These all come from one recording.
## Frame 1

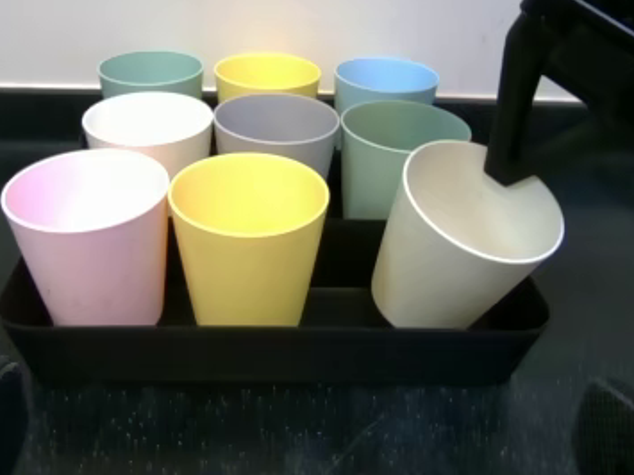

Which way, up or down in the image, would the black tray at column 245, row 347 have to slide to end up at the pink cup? Up
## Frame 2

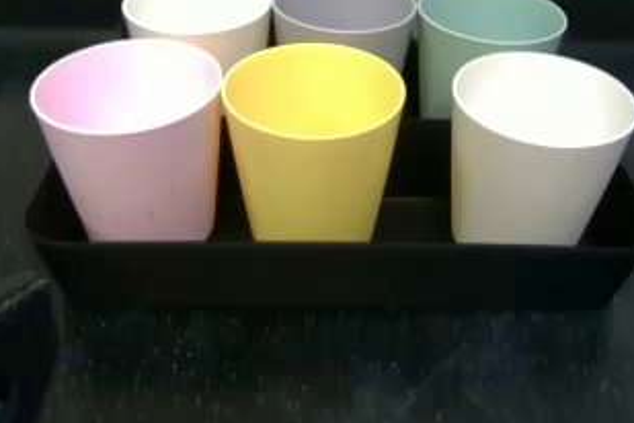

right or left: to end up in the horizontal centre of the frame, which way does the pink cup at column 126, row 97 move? Right
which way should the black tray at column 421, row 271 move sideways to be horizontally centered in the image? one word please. Left
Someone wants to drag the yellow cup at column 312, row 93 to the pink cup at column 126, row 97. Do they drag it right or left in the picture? Left
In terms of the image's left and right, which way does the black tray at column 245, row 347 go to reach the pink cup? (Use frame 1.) Left
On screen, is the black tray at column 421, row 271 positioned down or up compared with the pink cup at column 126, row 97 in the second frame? Down
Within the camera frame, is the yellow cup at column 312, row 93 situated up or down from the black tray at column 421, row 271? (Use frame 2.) Up
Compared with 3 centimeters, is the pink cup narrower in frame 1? Nope
